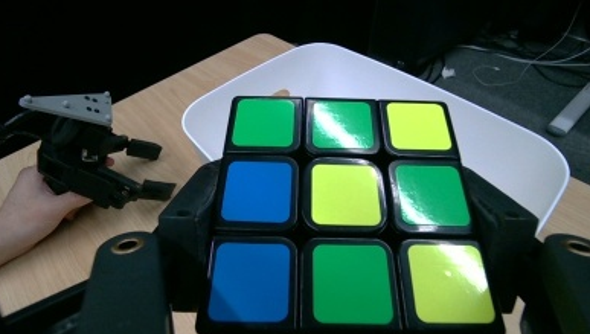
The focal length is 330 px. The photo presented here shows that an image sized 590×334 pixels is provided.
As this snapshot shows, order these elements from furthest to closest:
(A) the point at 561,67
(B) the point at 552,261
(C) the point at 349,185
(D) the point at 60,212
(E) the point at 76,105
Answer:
(A) the point at 561,67, (D) the point at 60,212, (E) the point at 76,105, (C) the point at 349,185, (B) the point at 552,261

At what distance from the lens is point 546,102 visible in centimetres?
144.2

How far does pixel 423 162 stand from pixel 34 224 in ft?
1.325

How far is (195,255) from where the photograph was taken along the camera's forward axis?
7.3cm

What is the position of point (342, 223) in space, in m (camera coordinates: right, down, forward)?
(0.011, 0.013, 0.077)

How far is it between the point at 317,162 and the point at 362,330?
0.133ft

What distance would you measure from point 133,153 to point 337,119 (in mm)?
405

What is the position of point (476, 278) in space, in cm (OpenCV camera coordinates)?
(3.9, 2.4, 6.8)

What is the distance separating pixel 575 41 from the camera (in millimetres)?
1632

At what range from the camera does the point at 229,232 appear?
3.04 inches

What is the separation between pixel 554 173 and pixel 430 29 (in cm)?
147.6

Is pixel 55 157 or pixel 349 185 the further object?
pixel 55 157

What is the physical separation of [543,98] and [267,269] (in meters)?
1.827

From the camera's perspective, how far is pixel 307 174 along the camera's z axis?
84mm

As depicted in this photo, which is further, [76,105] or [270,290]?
[76,105]

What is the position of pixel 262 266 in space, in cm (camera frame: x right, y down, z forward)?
(-0.7, 2.2, 7.2)

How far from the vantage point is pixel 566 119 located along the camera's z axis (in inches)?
51.56

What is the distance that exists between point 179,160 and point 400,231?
421 millimetres

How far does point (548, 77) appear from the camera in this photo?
1569 millimetres

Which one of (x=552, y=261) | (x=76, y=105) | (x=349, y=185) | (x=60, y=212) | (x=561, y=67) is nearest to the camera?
(x=552, y=261)

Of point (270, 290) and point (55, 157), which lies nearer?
point (270, 290)

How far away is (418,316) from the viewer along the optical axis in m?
0.064

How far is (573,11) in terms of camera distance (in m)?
1.550
